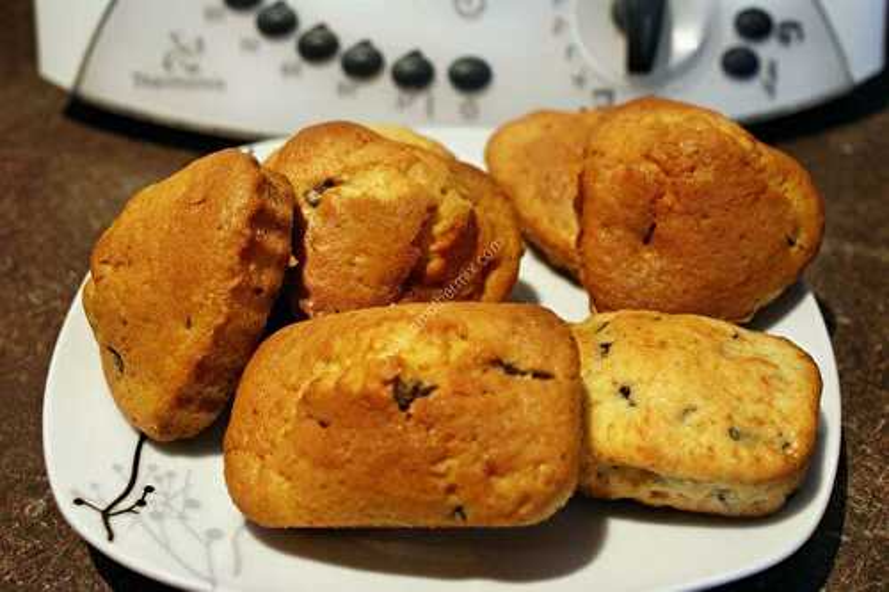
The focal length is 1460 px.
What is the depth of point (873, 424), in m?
0.444
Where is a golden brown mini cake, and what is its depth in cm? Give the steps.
Location: (409, 420)
Edges: (228, 438), (576, 399)
Apparent span = √((576 − 228)² + (438 − 399)²) = 350 px
Physical span ≈ 9.0 cm
Distance from the camera = focal length × physical span ÷ apparent span = 1460 × 9.0 ÷ 350 = 37.5 cm
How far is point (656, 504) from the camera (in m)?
0.393
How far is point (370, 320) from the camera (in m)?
0.386
